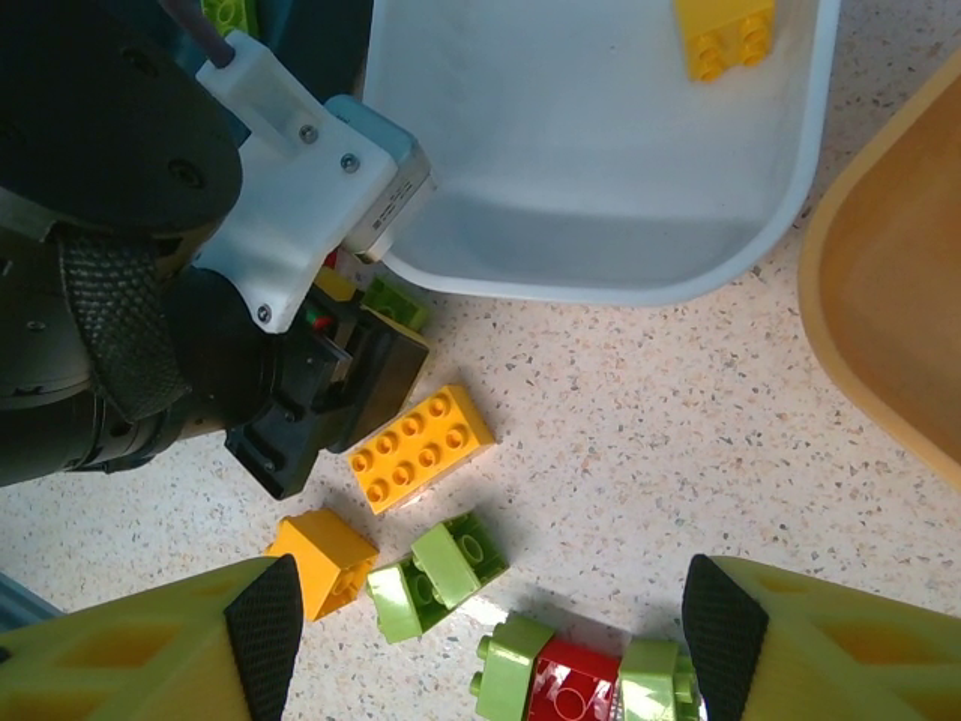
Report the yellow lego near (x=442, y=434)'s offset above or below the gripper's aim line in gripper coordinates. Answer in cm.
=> 7.1 cm down.
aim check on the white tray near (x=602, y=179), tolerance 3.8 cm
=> No.
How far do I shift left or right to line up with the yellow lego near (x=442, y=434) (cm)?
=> 2.0 cm left.
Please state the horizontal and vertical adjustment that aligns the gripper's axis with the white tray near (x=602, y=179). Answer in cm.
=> 5.0 cm right, 3.2 cm up.
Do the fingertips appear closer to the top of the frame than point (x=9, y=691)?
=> Yes.
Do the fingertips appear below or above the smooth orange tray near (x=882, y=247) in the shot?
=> Below.
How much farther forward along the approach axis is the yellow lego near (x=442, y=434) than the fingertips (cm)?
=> 15.3 cm.
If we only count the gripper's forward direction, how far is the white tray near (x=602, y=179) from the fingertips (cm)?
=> 19.8 cm.
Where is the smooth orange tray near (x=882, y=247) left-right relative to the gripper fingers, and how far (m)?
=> 0.144 m right.
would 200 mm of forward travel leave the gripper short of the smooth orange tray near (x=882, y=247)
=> No.
